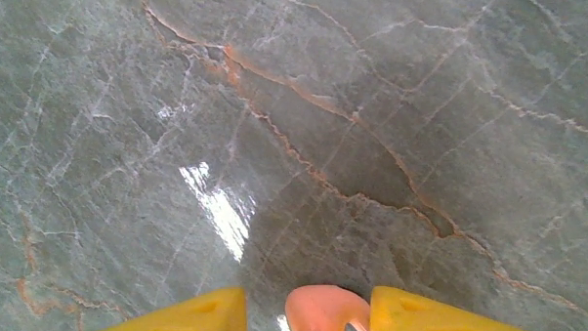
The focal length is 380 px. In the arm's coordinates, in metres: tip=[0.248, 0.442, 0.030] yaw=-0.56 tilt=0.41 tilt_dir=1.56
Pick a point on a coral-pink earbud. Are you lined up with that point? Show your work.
Coral-pink earbud: at (320, 325)
Going straight down, the gripper lands at: (309, 300)
Error right in the picture: about 0.004 m
Error up in the picture: about -0.004 m
Picture right, in the arm's axes = (cos(yaw), sin(yaw)) = (cos(-0.56), sin(-0.56)) = (0.847, -0.531)
Picture up, in the arm's axes = (-sin(yaw), cos(yaw)) = (0.531, 0.847)
Move = error right * picture right + error up * picture up = 0.004 * (0.847, -0.531) + (-0.004) * (0.531, 0.847) = (0.001, -0.006) m
New position = tip + move = (0.248, 0.442) + (0.001, -0.006) = (0.249, 0.436) m
Length of the move = sqrt(0.001^2 + (-0.006)^2) = 0.006 m
Lined up (within 0.02 m)? 0.006 < 0.02, so yes
